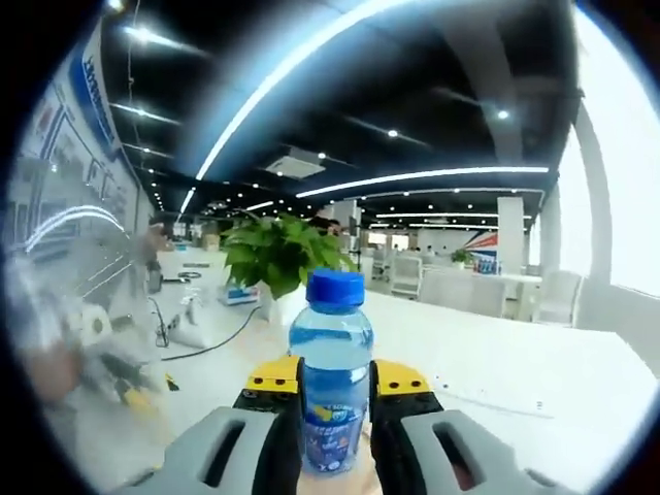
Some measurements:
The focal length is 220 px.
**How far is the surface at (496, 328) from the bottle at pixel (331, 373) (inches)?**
I get 30 in.

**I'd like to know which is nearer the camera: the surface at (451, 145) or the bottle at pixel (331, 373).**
The bottle at pixel (331, 373) sits closer.

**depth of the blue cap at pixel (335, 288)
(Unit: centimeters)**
13 cm, roughly.

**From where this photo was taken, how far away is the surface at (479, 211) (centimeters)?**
Close to 427 cm.

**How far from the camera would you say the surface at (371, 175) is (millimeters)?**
Roughly 4211 mm from the viewpoint.

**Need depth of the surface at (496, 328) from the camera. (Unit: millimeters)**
That's 588 mm.

